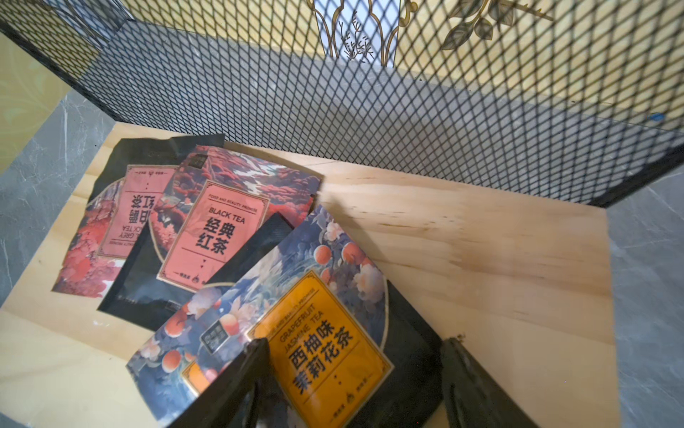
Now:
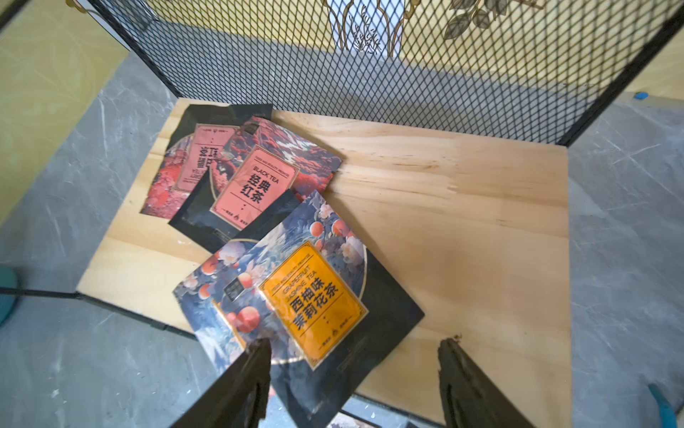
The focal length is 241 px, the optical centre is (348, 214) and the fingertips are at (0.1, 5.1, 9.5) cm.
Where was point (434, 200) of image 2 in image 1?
[432, 278]
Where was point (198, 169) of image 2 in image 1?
[131, 226]
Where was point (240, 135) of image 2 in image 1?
[185, 172]
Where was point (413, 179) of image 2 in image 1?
[404, 247]
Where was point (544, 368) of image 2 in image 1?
out of view
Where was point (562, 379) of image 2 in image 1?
out of view
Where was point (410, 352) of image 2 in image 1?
out of view
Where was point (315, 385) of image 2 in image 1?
out of view
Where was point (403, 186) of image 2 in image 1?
[392, 256]
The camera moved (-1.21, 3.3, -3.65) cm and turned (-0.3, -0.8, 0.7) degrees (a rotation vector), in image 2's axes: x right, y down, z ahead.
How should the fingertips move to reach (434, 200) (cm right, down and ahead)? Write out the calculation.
In image 1: (432, 278)
Lens distortion: small
Without the rotation = (432, 278) rotated by (0.3, 0.8, -0.7) degrees = (436, 276)
Shift in y = 276 − 200 = 76 px
Pixels from centre = 276 − 214 = 62 px
Depth = (focal length × move down − pixels from centre × move ahead) / shift = (241 × 3.3 − 62 × (-3.65)) / 76 = (795.3 − (-226.3)) / 76 = 1021.6 / 76 = 13.4 cm
Right of the camera = (x − centre x) × depth / focal length = (434 − 348) × 13.4 / 241 = 4.8 cm
Down from the camera = (y − centre y) × depth / focal length = (200 − 214) × 13.4 / 241 = -0.8 cm
From the fingertips = (right, down, depth) − fingertips = (4.8, -0.8, 13.4) − (0.1, 5.1, 9.5) = (4.7, -5.9, 3.9) cm
Between the fingers? no
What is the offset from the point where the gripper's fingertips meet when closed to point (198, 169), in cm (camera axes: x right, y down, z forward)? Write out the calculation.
In image 1: (131, 226)
Lens distortion: small
Without the rotation = (131, 226) rotated by (0.3, 0.8, -0.7) degrees = (137, 227)
Shift in x = 137 − 198 = -61 px
Pixels from centre = 137 − 348 = -211 px
Depth = (focal length × move right − pixels from centre × move ahead) / shift = (241 × (-1.21) − (-211) × (-3.65)) / (-61) = (-291.61 − 770.15) / (-61) = -1061.76 / (-61) = 17.4 cm
Right of the camera ≈ -10.9 cm
Down from the camera ≈ -3.0 cm
From the fingertips = (right, down, depth) − fingertips = (-10.9, -3.0, 17.4) − (0.1, 5.1, 9.5) = (-11.0, -8.1, 7.9) cm
Between the fingers? no
